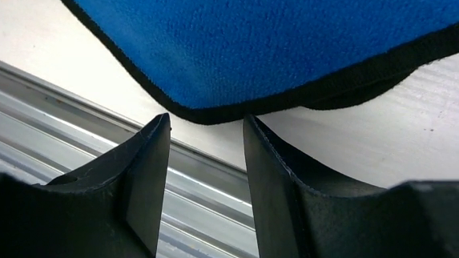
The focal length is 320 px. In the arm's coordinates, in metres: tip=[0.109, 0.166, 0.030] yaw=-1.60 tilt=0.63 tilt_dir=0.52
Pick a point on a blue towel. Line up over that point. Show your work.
Blue towel: at (243, 1)
Spot straight below the gripper: (214, 112)
Error right in the picture: about 0.013 m
Error up in the picture: about 0.054 m
Picture right, in the arm's axes = (cos(yaw), sin(yaw)) = (cos(-1.60), sin(-1.60)) = (-0.029, -1.000)
Picture up, in the arm's axes = (-sin(yaw), cos(yaw)) = (1.000, -0.029)
Move = error right * picture right + error up * picture up = 0.013 * (-0.029, -1.000) + 0.054 * (1.000, -0.029) = (0.054, -0.015) m
New position = tip + move = (0.109, 0.166) + (0.054, -0.015) = (0.163, 0.151) m
Length of the move = sqrt(0.054^2 + (-0.015)^2) = 0.056 m
Lined up before moving (within 0.02 m)? 0.056 >= 0.02, so no
